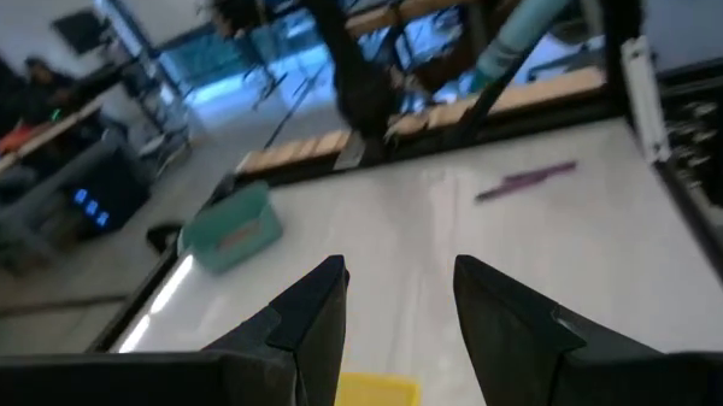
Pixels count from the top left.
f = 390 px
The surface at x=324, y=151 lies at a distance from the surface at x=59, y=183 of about 110.8 inches.
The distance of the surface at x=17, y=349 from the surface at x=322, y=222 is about 86.3 inches.
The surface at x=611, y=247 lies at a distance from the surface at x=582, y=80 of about 14.0 inches.
